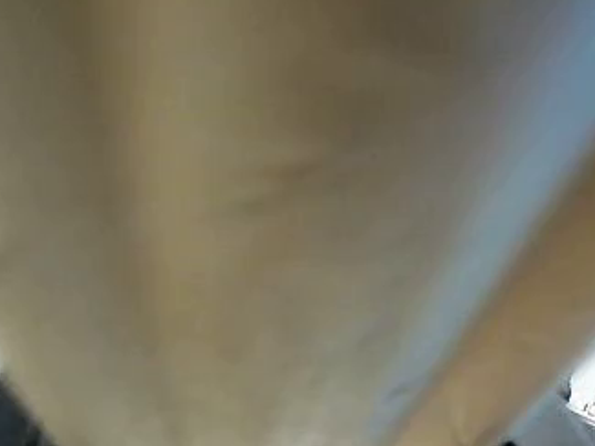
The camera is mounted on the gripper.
Question: i need the depth for the surface at column 270, row 362
No need to be exact. Don't use digits.
Answer: Five centimetres

Question: Estimate, in the real 3D scene, the distance from the surface at column 478, row 297 to the surface at column 270, row 362. No need to be exact. Don't use digits.
Answer: Two centimetres

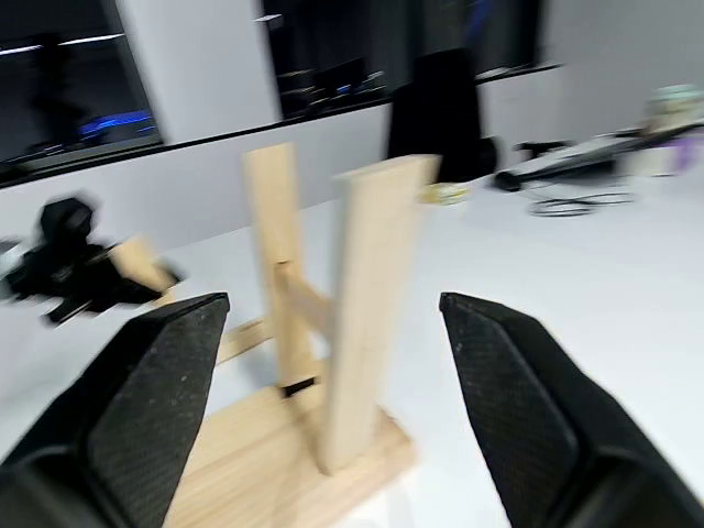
Question: i need the depth for the surface at column 614, row 270
No need to be exact. Don't use digits.
Answer: Forty-four centimetres

Question: Estimate, in the real 3D scene, the distance from the surface at column 525, row 406 to the surface at column 393, row 482. No need to be exact. Don't use digits.
Answer: Twenty-three centimetres

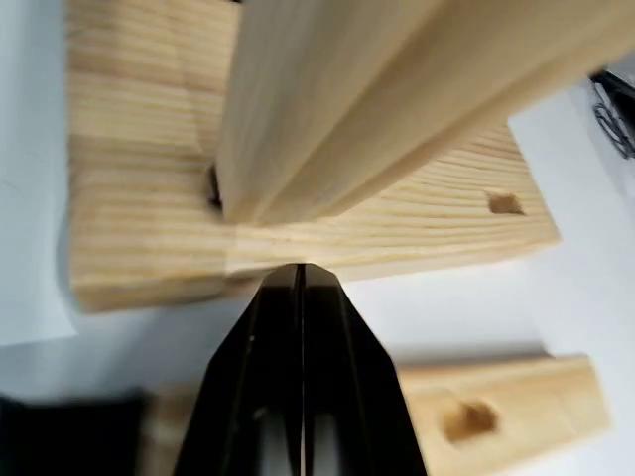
Question: i need the depth for the surface at column 37, row 231
No need to be exact. Don't use digits.
Answer: Eight centimetres

Question: Estimate, in the real 3D scene, the distance from the surface at column 103, row 214 to the surface at column 414, row 274. No need to be exact. Don't use digits.
Answer: Thirteen centimetres

